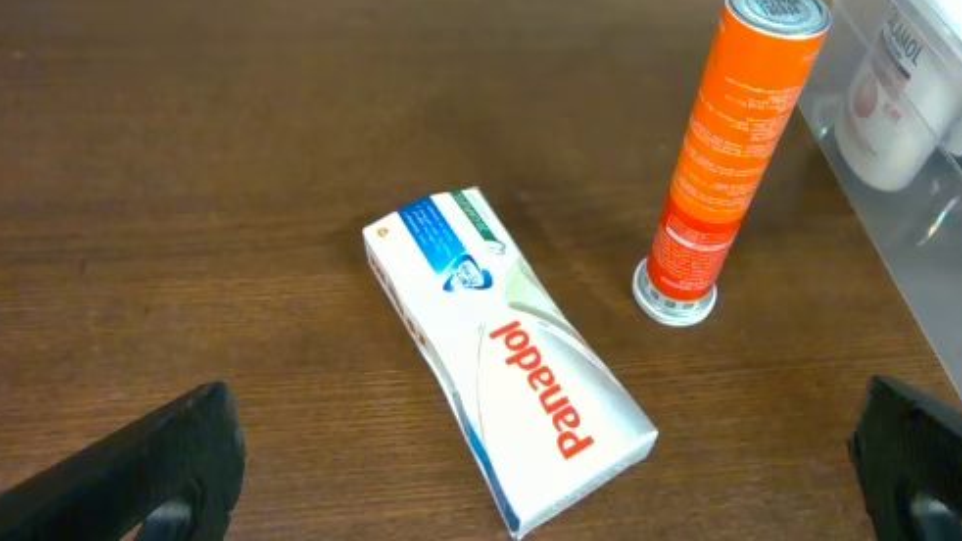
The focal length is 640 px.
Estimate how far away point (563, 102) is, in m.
0.346
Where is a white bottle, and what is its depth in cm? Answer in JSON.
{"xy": [912, 89], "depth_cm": 26.8}
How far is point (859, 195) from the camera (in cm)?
30.5
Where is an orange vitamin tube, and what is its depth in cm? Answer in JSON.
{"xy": [776, 18], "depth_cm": 16.0}
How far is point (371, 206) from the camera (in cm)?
28.8
